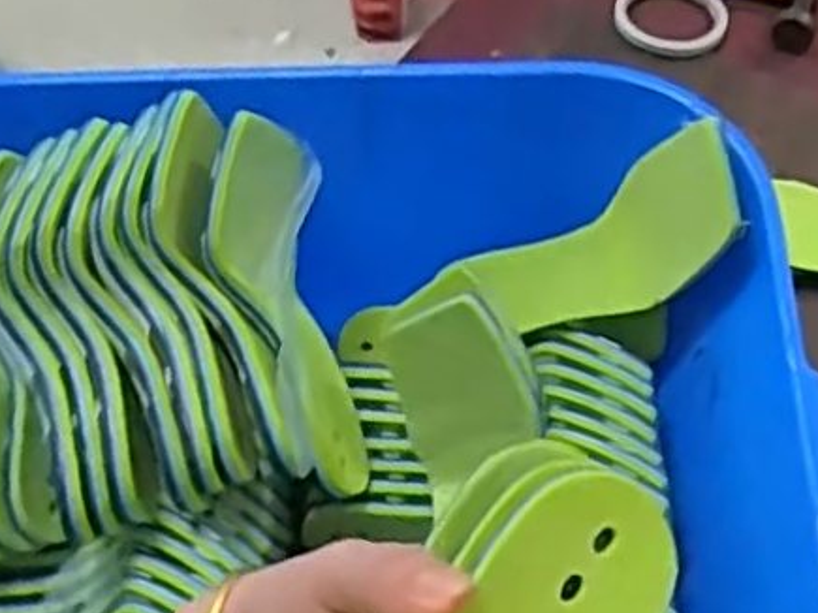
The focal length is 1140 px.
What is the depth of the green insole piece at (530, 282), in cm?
65.4
